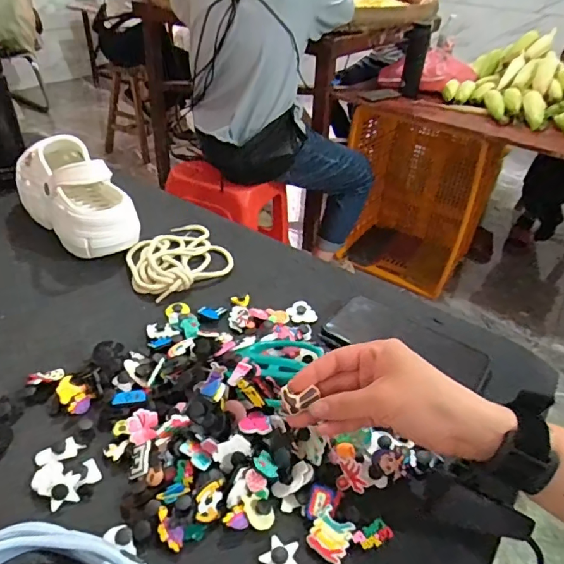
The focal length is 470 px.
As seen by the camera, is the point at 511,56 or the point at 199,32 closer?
the point at 199,32

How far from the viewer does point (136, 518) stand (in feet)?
1.114

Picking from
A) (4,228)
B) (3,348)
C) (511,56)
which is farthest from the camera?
(511,56)

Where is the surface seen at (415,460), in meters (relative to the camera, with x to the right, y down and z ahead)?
(0.109, 0.146, 0.383)

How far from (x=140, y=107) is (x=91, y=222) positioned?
2.259m

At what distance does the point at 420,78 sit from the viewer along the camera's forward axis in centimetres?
168.1

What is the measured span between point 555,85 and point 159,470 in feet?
6.072

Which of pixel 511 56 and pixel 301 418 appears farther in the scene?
pixel 511 56

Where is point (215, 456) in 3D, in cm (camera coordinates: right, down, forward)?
(-5.1, 13.3, 35.7)

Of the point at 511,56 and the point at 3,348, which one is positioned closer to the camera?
the point at 3,348

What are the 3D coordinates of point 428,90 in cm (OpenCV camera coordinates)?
(53.5, -70.1, 171.5)

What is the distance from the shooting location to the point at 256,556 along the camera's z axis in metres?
0.327

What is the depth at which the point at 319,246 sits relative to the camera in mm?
1818

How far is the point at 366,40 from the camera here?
5.394 ft

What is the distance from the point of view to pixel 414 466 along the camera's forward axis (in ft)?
1.252

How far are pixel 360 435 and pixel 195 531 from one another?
0.490 ft

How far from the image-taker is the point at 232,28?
3.873 ft

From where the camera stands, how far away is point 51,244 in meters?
0.618

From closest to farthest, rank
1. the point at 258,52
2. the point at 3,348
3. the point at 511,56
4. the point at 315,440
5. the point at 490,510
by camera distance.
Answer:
1. the point at 490,510
2. the point at 315,440
3. the point at 3,348
4. the point at 258,52
5. the point at 511,56

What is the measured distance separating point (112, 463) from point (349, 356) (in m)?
0.207

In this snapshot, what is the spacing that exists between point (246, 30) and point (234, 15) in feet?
0.144

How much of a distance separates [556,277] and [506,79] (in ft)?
3.651

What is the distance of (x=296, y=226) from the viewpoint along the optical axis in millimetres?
2446
